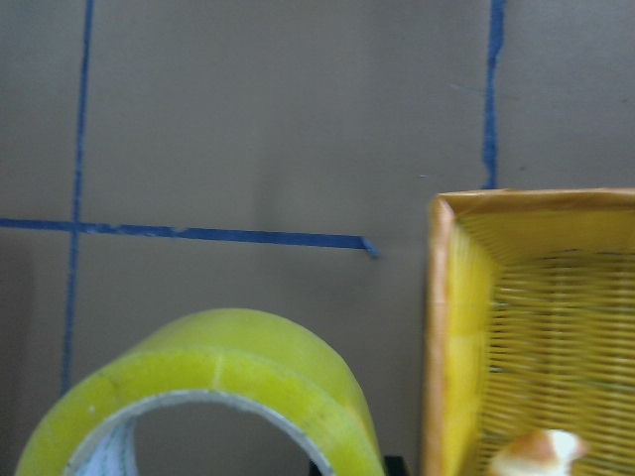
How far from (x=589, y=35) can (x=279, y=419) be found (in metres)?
0.329

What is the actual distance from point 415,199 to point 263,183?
0.130 m

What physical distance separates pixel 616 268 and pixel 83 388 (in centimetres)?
29.9

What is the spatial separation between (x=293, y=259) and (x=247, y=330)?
0.251 metres

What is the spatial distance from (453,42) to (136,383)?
1.066 ft

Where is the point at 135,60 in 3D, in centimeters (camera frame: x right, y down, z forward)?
(-18.1, -17.3, 45.2)

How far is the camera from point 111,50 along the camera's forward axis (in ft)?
1.523

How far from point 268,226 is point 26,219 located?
295 mm

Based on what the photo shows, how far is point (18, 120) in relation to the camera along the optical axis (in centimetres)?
51.1

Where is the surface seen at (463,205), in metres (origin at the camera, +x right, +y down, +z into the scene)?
(0.083, -0.018, 0.263)

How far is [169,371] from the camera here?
0.106m

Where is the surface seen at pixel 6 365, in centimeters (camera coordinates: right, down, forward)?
(-33.8, 14.0, 49.5)

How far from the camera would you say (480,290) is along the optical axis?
294 millimetres

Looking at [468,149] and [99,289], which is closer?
[468,149]

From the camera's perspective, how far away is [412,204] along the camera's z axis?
1.124 feet

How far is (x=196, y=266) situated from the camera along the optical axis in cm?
41.0

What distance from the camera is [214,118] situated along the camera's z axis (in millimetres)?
413

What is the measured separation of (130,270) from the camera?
439mm

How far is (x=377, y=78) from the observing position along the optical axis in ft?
1.176

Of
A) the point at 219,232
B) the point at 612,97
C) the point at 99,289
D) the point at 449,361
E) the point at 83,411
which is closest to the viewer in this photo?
the point at 83,411

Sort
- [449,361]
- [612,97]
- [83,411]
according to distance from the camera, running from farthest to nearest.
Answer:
[612,97] → [449,361] → [83,411]

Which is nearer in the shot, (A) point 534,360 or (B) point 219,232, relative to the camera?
(A) point 534,360

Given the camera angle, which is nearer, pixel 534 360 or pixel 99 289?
pixel 534 360
